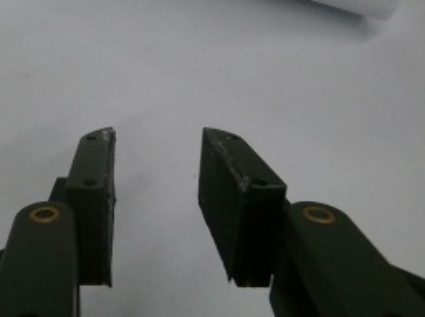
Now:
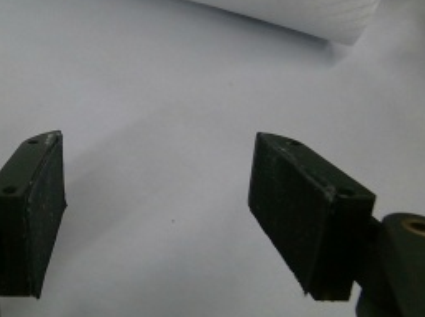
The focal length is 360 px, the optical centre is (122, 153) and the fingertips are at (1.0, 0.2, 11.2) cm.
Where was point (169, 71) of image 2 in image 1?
[199, 48]
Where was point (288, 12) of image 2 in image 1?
out of view
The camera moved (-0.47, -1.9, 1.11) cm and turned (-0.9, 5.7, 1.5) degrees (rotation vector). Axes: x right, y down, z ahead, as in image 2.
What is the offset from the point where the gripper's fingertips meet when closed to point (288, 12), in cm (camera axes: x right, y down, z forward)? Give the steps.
Same point in image 1: out of view, so can't triangulate
Estimated depth ~ 18.4 cm
Right of the camera = (x - centre x) * depth / focal length = (288 - 122) * 18.4 / 360 = 8.5 cm
Down from the camera = (y - centre y) * depth / focal length = (12 - 153) * 18.4 / 360 = -7.2 cm
From the fingertips = (right, down, depth) - fingertips = (8.5, -7.2, 18.4) - (1.0, 0.2, 11.2) = (7.5, -7.4, 7.2) cm
Between the fingers? no
